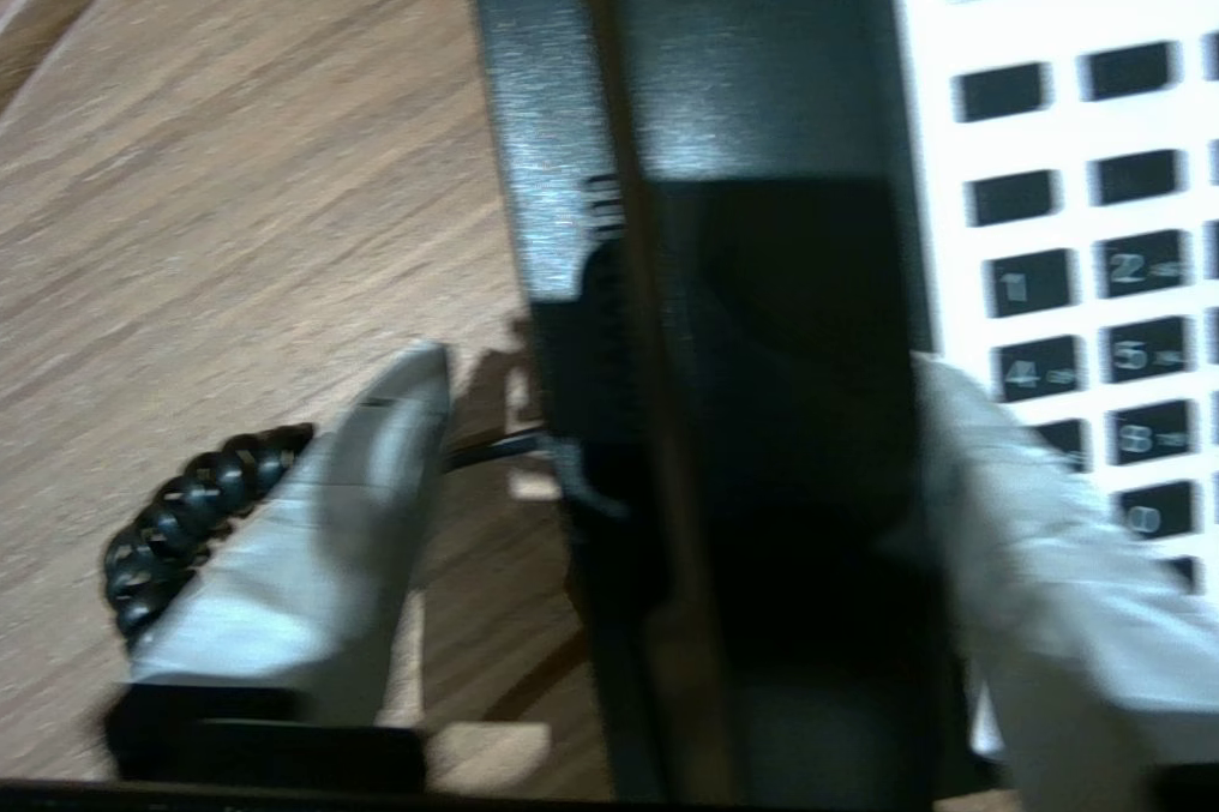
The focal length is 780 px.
(1) How broad is the keypad? Report lengths in centimeters.
Solution: ~1.0 cm
(2) Estimate depth: the keypad. Report lengths in centimeters.
Solution: ~14.0 cm
(3) How long is it, the keypad? Report lengths in centimeters.
Solution: ~1.5 cm
